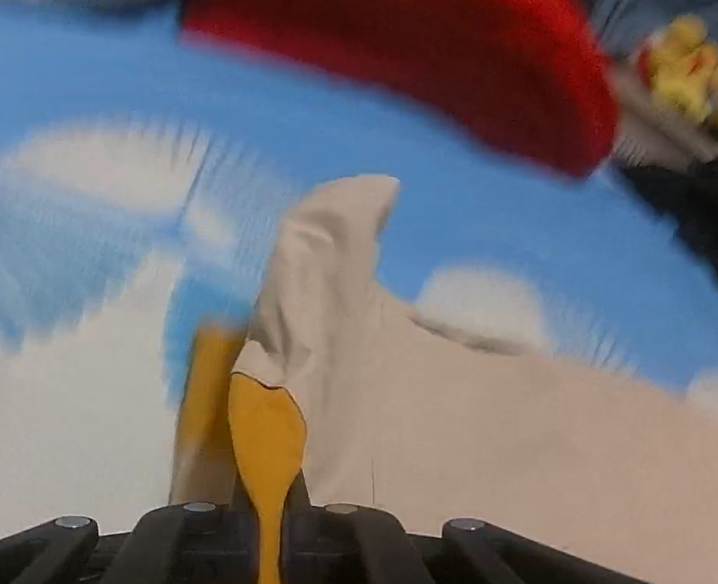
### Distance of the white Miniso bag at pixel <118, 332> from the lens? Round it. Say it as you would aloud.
White Miniso bag not visible

### Estimate how far from the lens the spot at pixel <87, 124> is. Round it. Say it as you would aloud.
Forty-one centimetres

### I'd like the distance from the camera to the spot at pixel <19, 506>. Round it. Say it as you would aloud.
Nineteen centimetres

### Do you have the red cushion in sight?
Yes

